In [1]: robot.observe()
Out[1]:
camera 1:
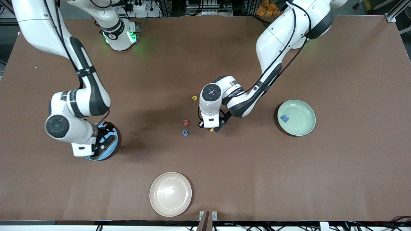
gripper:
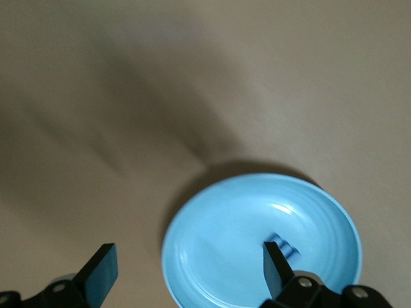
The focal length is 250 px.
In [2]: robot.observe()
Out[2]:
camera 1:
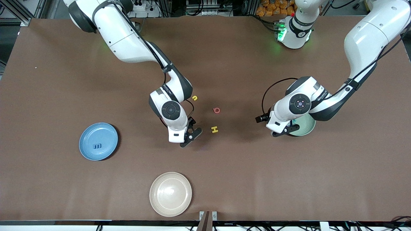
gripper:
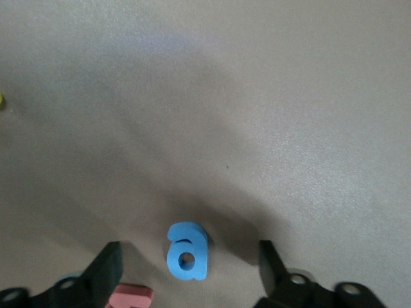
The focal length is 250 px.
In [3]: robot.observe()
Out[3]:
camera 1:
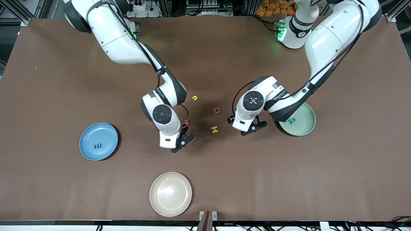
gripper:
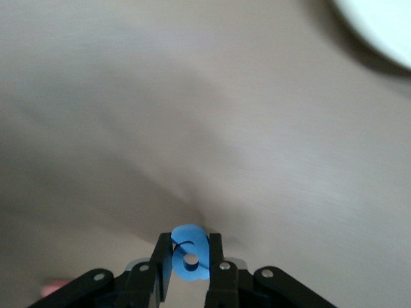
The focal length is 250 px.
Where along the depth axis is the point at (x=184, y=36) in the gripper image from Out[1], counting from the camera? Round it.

9 inches, roughly.

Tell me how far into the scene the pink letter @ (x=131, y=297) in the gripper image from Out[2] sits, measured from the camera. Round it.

Looks like 6 inches.

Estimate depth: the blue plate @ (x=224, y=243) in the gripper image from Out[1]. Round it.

The camera is 10 inches from the blue plate @ (x=224, y=243) in the gripper image from Out[1].

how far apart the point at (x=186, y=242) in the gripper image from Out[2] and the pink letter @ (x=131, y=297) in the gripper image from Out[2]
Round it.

roughly 2 inches

